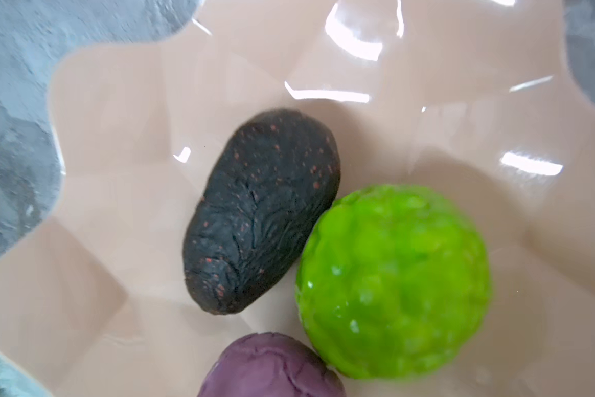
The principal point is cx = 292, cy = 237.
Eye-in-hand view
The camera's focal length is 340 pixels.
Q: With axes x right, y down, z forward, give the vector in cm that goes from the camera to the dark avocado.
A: (0.1, -2.1, 13.0)
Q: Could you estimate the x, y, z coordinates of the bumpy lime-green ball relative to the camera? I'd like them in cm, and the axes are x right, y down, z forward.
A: (3.5, 1.1, 10.0)
